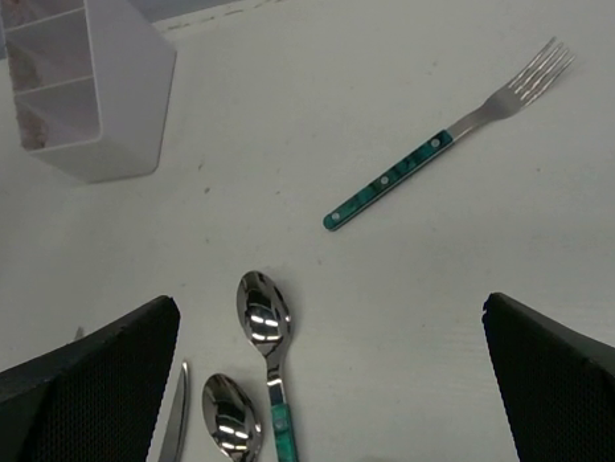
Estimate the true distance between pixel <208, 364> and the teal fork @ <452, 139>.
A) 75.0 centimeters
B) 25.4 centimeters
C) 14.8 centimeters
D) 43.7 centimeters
B
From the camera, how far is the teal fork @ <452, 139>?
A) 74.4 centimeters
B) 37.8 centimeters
B
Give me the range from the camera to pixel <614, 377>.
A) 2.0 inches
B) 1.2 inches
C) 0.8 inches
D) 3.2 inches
D
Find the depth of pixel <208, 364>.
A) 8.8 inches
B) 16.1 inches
B
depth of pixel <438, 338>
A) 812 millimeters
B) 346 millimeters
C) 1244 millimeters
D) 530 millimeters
B
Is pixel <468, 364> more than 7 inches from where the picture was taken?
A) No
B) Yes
B
